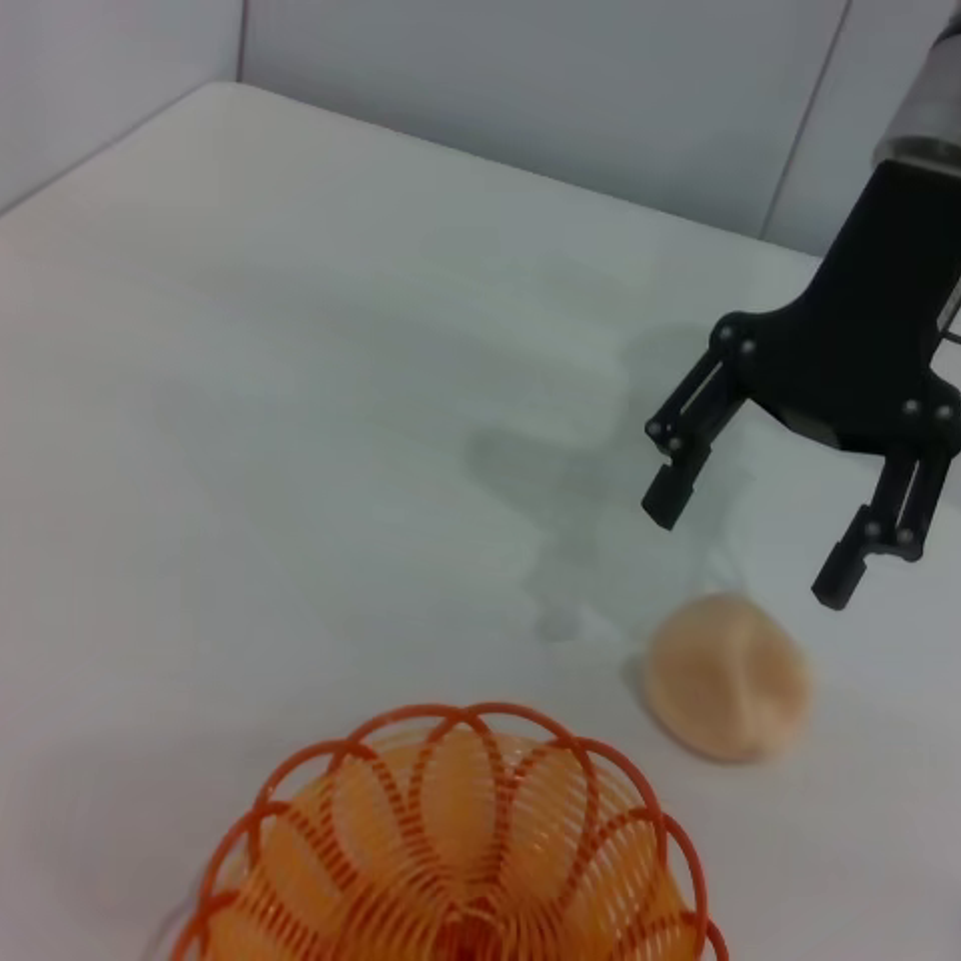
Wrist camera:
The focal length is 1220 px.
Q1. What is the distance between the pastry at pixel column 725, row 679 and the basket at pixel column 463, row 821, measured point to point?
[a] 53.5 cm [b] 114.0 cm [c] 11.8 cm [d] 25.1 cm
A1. c

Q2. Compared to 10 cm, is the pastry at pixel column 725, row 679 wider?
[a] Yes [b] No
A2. b

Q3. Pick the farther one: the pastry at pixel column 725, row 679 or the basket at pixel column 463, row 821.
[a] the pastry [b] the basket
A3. a

